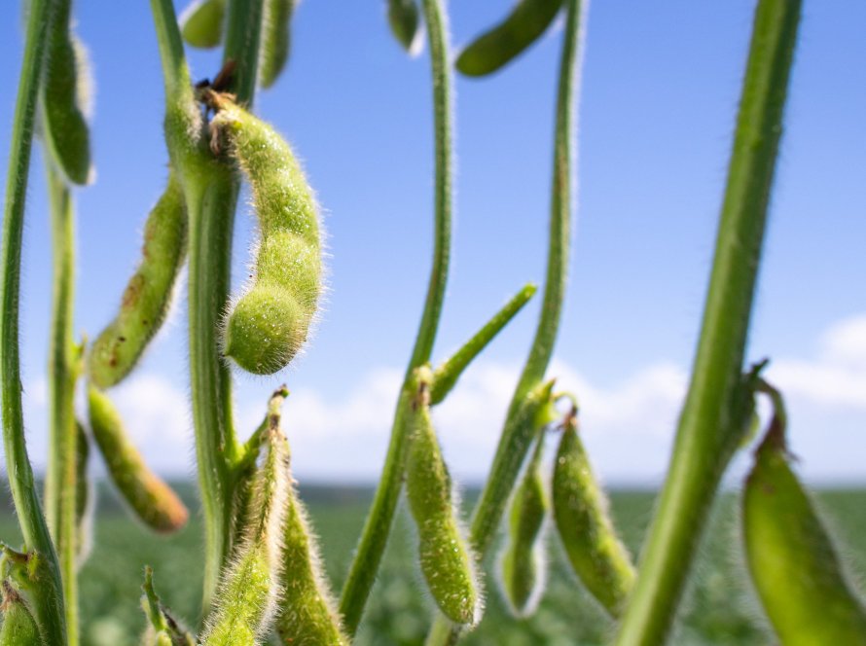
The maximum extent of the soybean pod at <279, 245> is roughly 4 cm.
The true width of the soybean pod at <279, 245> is 1 cm.
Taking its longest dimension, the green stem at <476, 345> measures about 3 cm.
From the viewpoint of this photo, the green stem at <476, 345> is 27 cm away.
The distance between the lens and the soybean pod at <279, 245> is 24 cm.
